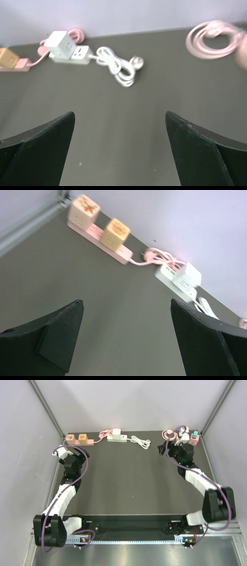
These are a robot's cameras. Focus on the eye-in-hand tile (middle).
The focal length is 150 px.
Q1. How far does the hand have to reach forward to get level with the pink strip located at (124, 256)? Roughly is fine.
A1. approx. 26 centimeters

